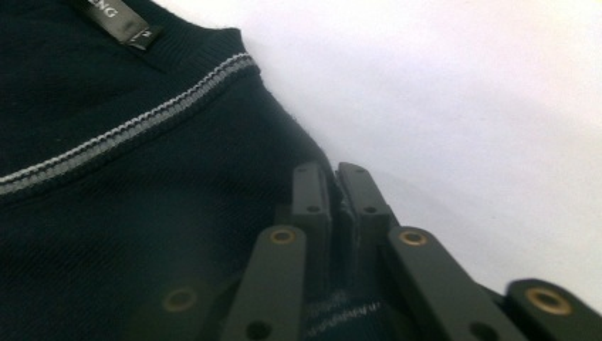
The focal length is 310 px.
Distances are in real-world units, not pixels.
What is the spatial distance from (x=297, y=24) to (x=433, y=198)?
0.12 metres

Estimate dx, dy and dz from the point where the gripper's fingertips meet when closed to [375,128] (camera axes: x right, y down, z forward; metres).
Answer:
(0.031, -0.028, 0.050)

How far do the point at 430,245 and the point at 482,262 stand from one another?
0.306 ft

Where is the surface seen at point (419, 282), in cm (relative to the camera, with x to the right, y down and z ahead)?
(2.3, 2.1, 5.9)

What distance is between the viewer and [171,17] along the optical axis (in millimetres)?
174

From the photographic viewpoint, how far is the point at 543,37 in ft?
0.56

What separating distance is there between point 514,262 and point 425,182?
53mm

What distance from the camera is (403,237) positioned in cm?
7.4

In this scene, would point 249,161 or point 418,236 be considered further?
point 249,161

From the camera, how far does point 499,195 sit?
0.484 feet

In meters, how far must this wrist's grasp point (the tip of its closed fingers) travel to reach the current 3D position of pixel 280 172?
0.04

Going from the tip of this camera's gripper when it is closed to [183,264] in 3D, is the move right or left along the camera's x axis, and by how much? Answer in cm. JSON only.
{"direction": "left", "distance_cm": 5.4}

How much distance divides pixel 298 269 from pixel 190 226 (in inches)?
3.25

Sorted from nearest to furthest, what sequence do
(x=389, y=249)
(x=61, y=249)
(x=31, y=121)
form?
1. (x=389, y=249)
2. (x=61, y=249)
3. (x=31, y=121)

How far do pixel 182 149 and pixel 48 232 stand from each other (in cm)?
5.8

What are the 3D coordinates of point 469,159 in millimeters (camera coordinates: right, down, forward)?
(84, -5, 153)

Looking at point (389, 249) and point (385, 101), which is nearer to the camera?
point (389, 249)

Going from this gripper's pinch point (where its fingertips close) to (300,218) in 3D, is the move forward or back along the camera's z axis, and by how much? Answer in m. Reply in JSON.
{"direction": "back", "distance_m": 0.031}

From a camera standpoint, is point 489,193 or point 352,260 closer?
point 352,260

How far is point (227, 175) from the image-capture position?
146 mm

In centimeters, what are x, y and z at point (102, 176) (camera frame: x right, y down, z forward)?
(-8.3, 0.3, 12.9)

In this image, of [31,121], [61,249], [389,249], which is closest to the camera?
[389,249]

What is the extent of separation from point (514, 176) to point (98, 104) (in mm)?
205

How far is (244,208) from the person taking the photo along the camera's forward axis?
14.0 cm

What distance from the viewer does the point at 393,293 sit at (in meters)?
0.07

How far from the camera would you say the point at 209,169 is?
0.14 metres

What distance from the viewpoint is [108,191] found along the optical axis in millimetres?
129
